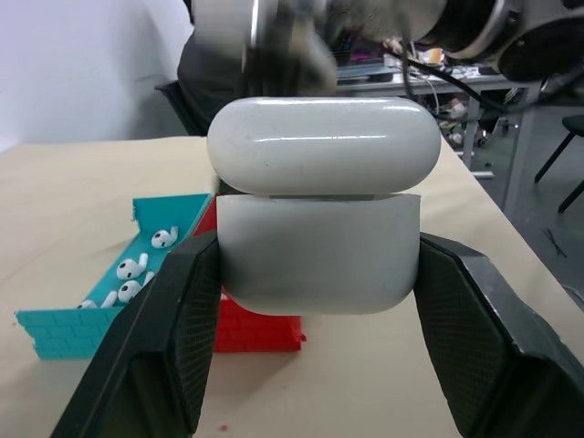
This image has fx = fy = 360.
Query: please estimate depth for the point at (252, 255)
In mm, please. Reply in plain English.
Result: Along the camera's viewing axis, the point at (252, 255) is 86 millimeters out.
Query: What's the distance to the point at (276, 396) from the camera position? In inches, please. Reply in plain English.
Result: Relative to the camera, the point at (276, 396) sits at a depth of 6.9 inches.
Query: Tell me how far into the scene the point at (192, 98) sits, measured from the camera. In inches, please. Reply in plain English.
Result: The camera sees the point at (192, 98) at a depth of 38.2 inches.
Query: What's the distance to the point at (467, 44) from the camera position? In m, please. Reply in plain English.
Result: The depth of the point at (467, 44) is 0.253 meters.
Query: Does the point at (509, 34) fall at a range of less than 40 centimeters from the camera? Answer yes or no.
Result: Yes
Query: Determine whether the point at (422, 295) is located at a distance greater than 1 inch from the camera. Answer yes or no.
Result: Yes
